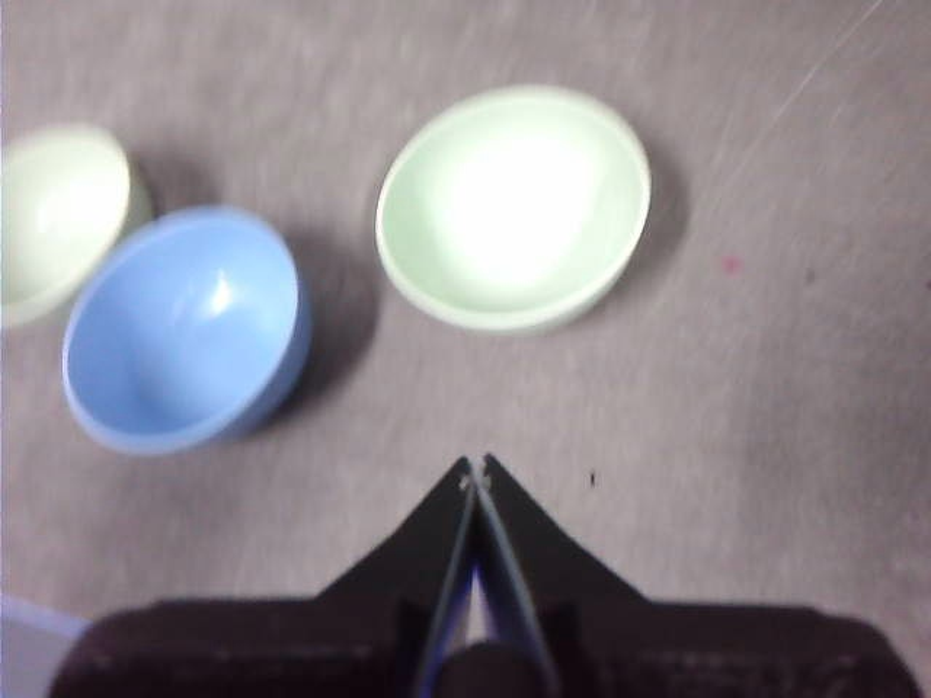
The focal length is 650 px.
Question: Compute the depth of the blue bowl at column 182, row 327 in camera coordinates.
A. 404 millimeters
B. 824 millimeters
Answer: A.

Question: Would you mind estimating how wide the green bowl at column 512, row 204 is?
A. 66 millimeters
B. 138 millimeters
C. 31 millimeters
D. 289 millimeters
Answer: B.

